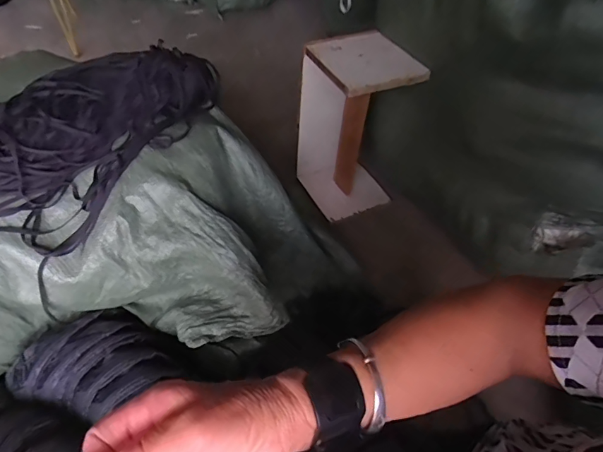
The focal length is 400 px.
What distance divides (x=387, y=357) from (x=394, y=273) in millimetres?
915

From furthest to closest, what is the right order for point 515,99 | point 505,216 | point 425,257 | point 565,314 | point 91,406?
1. point 425,257
2. point 505,216
3. point 515,99
4. point 91,406
5. point 565,314

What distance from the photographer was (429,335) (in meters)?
0.29

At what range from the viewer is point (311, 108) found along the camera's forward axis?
3.353 feet

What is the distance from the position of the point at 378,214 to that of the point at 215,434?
1.06 meters

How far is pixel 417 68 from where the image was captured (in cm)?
91.5

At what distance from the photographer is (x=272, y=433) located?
0.24m

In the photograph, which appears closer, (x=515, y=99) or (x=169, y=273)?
(x=169, y=273)

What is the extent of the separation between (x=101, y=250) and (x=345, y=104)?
646mm

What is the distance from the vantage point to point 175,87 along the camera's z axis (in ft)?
2.44

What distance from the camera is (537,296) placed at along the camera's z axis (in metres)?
0.28

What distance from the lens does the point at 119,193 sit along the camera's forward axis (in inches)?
25.81

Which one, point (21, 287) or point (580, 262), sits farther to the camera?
point (580, 262)

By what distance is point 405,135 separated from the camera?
1075mm

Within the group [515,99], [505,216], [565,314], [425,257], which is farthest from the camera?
[425,257]

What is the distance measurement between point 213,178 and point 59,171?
0.25 m

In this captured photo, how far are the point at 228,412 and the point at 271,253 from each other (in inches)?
27.11

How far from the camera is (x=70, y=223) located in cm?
66.1

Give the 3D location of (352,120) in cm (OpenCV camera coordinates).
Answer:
(13.2, -27.2, 102.2)

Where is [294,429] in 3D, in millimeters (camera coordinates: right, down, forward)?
(-5, 125, 244)

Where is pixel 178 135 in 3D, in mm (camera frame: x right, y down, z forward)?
(-226, -166, 726)

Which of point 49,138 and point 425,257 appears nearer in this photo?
point 49,138

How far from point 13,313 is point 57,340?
8.4 centimetres
